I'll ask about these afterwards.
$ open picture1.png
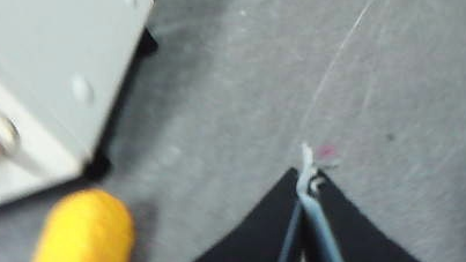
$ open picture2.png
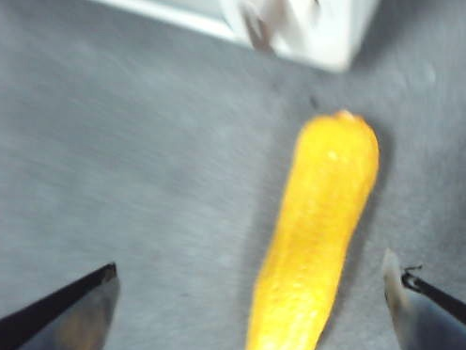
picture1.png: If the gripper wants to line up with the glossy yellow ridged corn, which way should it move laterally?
left
